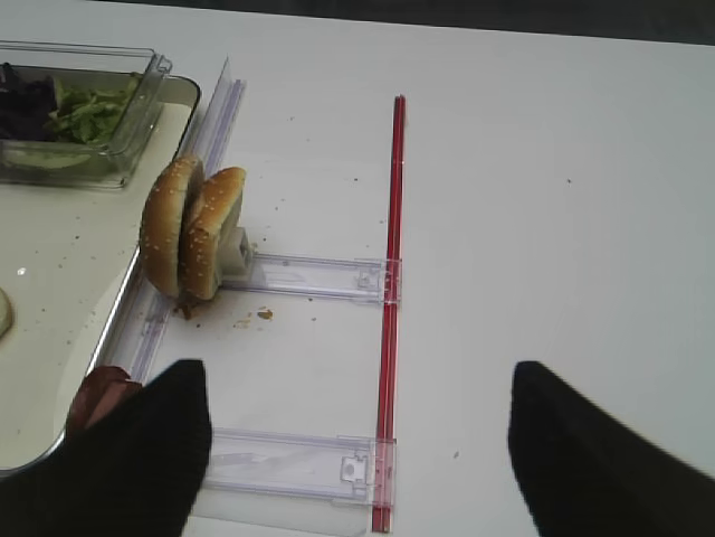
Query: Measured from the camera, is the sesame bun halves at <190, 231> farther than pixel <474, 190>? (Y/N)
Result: N
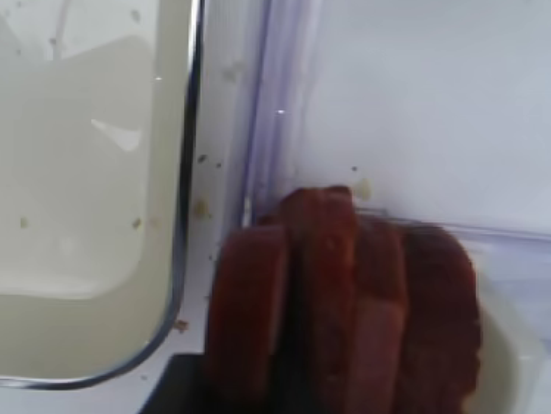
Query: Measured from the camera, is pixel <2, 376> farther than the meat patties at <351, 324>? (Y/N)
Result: Y
